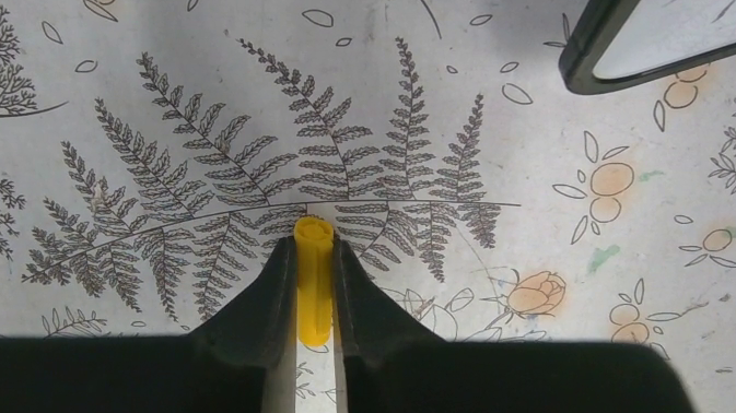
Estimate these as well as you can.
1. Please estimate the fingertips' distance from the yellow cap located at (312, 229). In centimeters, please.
Approx. 0.8 cm.
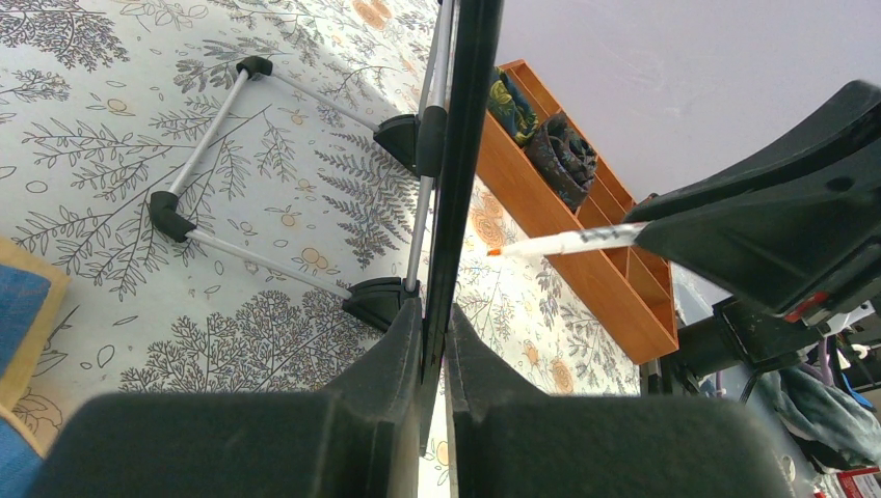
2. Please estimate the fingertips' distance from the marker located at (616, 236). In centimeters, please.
Approx. 11.2 cm.
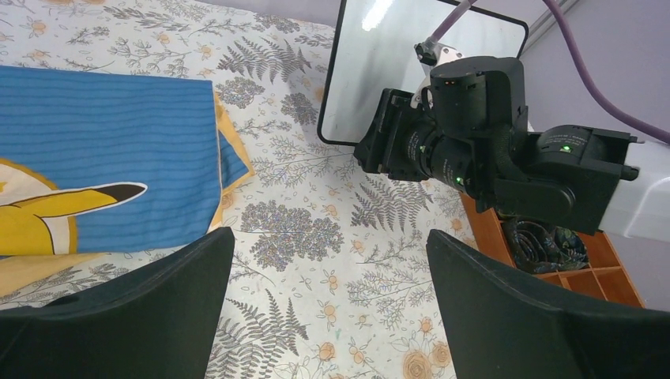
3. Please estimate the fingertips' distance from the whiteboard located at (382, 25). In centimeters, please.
Approx. 36.2 cm.
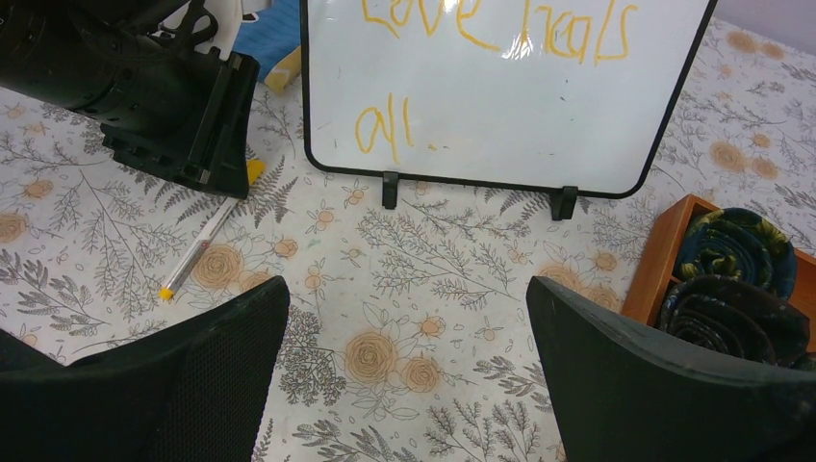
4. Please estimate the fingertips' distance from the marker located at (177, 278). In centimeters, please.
Approx. 26.3 cm.
